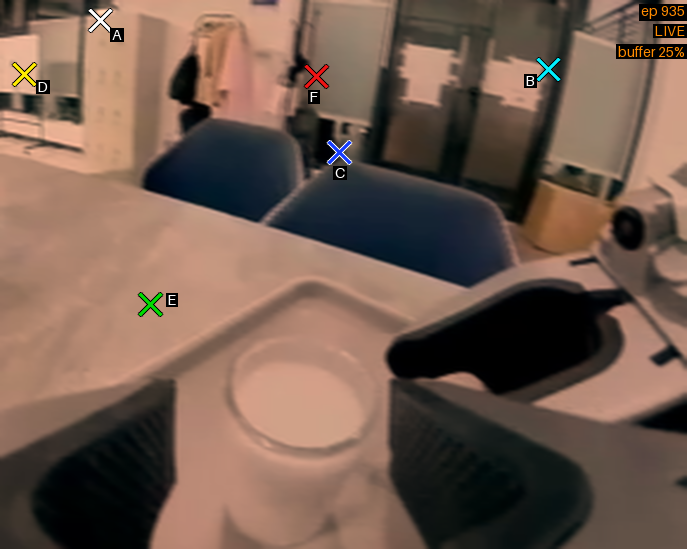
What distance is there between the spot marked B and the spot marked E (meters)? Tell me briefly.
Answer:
Approximately 3.91m.
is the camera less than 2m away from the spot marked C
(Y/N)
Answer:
N.
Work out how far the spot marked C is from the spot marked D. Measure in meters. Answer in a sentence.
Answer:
The distance is about 4.71m.
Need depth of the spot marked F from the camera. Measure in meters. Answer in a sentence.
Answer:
The depth is 3.33m.
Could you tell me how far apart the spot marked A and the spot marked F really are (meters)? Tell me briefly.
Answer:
About 2.54m.
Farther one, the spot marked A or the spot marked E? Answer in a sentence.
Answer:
That's the spot marked A.
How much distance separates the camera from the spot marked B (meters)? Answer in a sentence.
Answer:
I'd say 2.91m.
